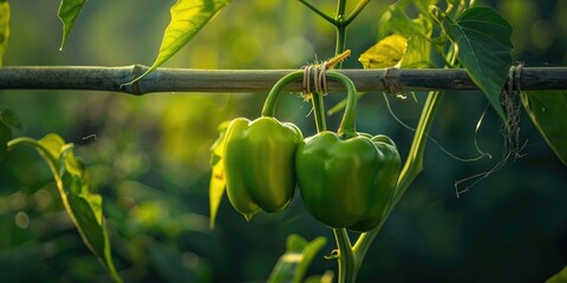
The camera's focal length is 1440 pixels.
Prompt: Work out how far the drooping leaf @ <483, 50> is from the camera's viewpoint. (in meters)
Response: Depth: 1.12 meters.

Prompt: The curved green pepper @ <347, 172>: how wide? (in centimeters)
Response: 8 centimeters

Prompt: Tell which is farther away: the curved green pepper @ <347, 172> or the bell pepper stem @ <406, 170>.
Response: The bell pepper stem is farther.

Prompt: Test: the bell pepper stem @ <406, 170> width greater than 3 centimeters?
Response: no

